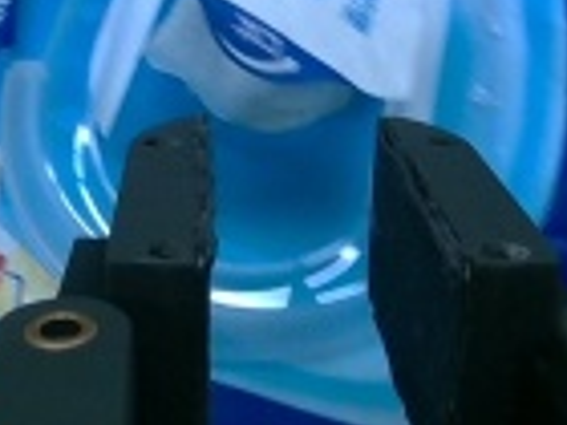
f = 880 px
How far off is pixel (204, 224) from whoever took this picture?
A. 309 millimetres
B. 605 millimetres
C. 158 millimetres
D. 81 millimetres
D.

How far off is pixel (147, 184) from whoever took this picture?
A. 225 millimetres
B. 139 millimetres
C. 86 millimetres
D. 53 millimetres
C.

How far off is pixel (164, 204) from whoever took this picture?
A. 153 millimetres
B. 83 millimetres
B.

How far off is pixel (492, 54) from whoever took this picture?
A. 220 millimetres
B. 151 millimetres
B.

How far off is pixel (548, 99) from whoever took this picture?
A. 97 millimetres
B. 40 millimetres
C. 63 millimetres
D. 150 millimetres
D.

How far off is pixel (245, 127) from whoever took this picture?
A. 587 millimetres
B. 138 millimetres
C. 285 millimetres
B.

